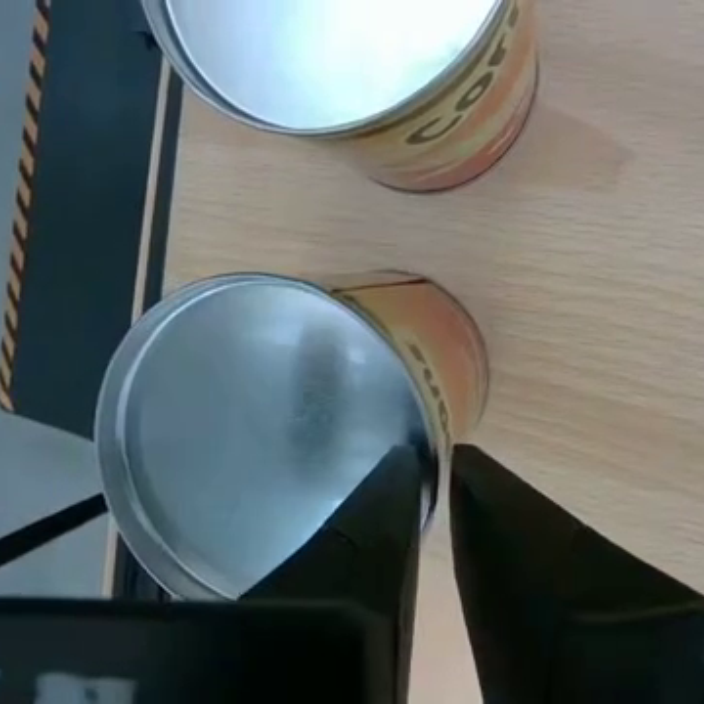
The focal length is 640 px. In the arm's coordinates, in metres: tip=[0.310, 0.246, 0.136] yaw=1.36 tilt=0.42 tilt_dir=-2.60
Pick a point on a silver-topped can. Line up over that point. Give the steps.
Silver-topped can: at (394, 79)
Spot straight below the gripper: (488, 410)
Gap right in the image ≈ -0.003 m
Gap up in the image ≈ 0.064 m
Image right, in the arm's axes = (cos(yaw), sin(yaw)) = (cos(1.36), sin(1.36)) = (0.209, 0.978)
Image up, in the arm's axes = (-sin(yaw), cos(yaw)) = (-0.978, 0.209)
Move = gap right × image right + gap up × image up = -0.003 × (0.209, 0.978) + 0.064 × (-0.978, 0.209) = (-0.063, 0.010) m
New position = tip + move = (0.310, 0.246) + (-0.063, 0.010) = (0.247, 0.256) m
Distance to move = √((-0.063)² + 0.010²) = 0.064 m
Already lined up (within 0.02 m)? 0.064 ≥ 0.02, so no
